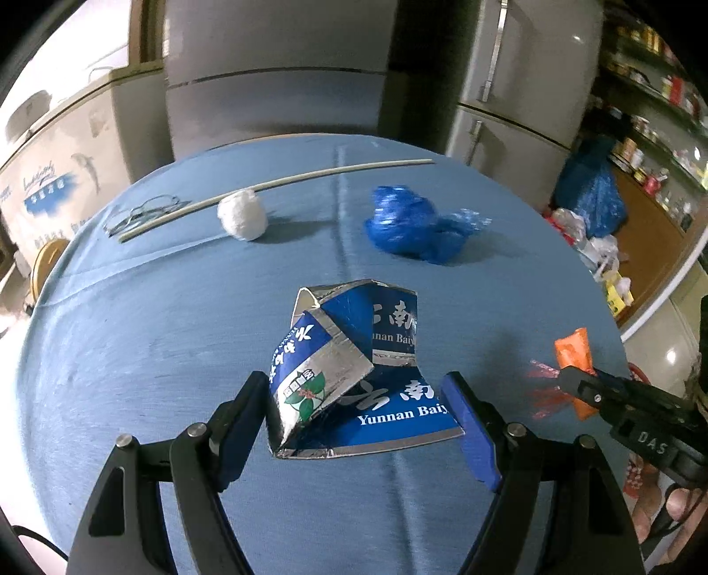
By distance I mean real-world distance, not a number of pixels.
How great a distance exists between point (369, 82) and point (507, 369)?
644 millimetres

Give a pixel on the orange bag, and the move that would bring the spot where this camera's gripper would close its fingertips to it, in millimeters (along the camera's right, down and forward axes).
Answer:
[573, 349], offset (169, 2, 26)

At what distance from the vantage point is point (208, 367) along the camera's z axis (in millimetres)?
180

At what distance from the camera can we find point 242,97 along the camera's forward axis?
46.3cm

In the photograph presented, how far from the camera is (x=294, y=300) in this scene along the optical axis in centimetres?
22.8

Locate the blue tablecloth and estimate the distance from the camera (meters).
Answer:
(132, 354), 0.173 meters

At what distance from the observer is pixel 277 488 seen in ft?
0.44

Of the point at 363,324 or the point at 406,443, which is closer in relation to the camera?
the point at 406,443

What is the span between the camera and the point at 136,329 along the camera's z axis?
0.19 m

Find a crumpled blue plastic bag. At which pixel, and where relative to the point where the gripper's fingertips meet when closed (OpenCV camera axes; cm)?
(411,225), offset (5.3, -10.4, 10.8)

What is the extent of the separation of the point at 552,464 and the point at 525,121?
926mm

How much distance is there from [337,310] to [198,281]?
0.18 meters

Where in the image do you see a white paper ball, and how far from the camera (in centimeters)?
[242,217], 24.0 centimeters

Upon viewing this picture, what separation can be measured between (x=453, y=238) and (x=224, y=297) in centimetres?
22.5

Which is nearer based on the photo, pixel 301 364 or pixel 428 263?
pixel 301 364

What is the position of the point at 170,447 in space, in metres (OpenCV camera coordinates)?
(-0.057, 0.046, 0.062)

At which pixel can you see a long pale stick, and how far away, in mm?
(309, 174), 381 mm

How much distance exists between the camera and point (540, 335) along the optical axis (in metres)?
0.23

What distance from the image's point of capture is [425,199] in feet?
0.79

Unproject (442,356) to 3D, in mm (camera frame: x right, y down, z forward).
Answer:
(71, 44, 207)

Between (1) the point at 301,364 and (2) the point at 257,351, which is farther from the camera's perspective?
(2) the point at 257,351

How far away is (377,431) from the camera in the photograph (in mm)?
92
